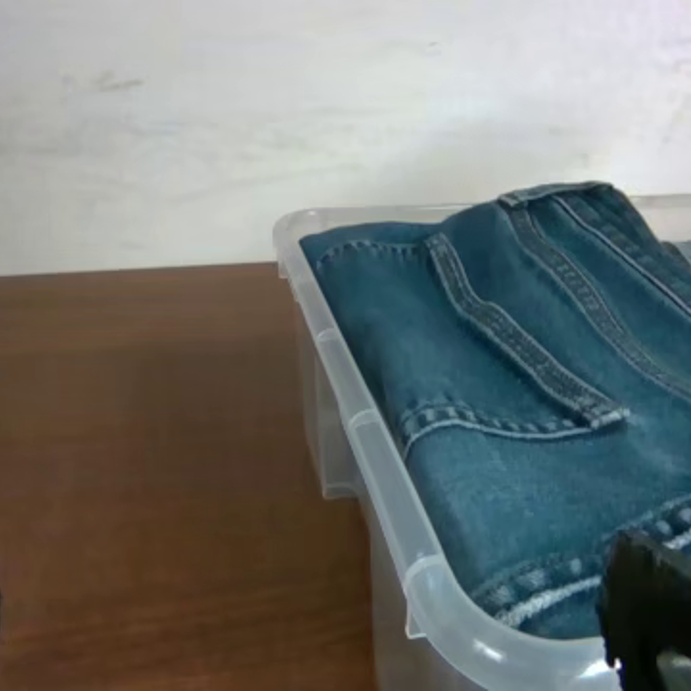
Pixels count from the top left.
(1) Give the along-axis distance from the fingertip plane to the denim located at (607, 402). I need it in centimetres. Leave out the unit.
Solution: 11.3
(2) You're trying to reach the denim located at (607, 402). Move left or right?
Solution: right
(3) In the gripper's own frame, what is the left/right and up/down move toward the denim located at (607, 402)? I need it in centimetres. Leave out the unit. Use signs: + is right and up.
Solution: (10.4, -3.8)
